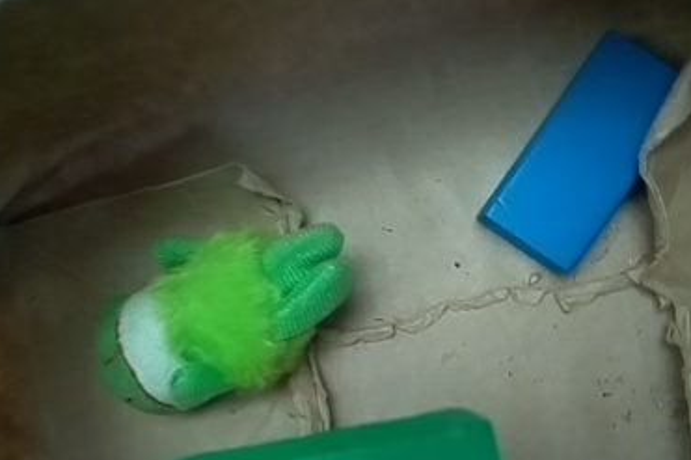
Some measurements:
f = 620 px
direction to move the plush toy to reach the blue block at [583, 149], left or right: right
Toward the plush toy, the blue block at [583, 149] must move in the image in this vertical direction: down.
